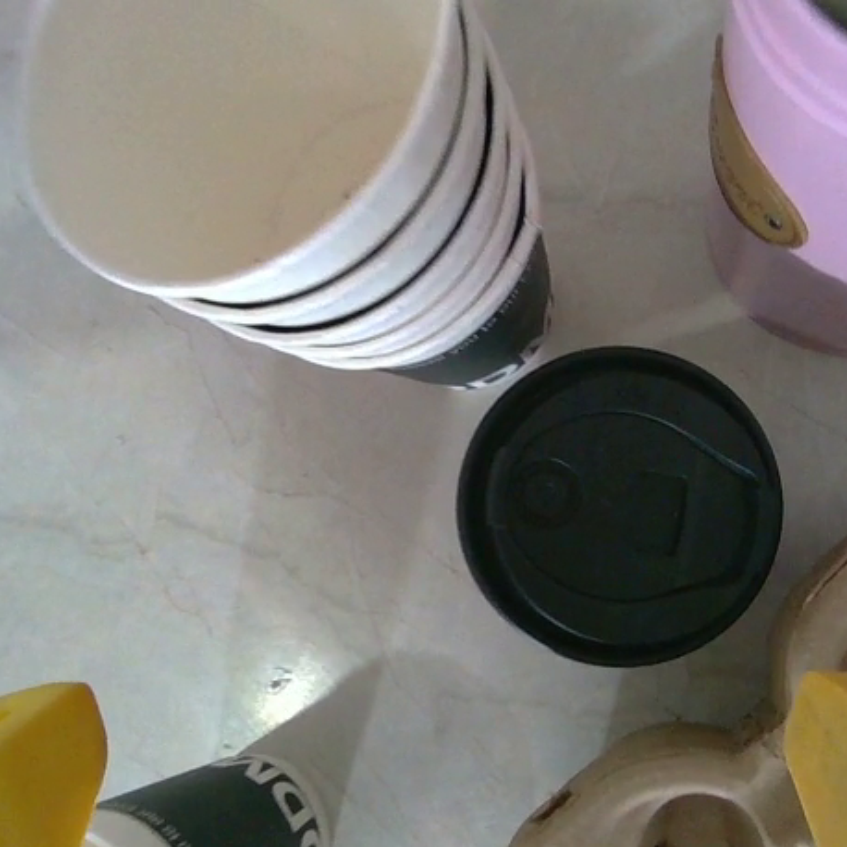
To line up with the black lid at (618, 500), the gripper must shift right.
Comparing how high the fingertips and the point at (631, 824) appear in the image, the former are higher.
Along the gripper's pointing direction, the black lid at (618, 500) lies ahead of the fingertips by 9.6cm.
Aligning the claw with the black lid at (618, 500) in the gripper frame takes 4.7cm right and 2.4cm down.
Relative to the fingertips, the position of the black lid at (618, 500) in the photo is higher.
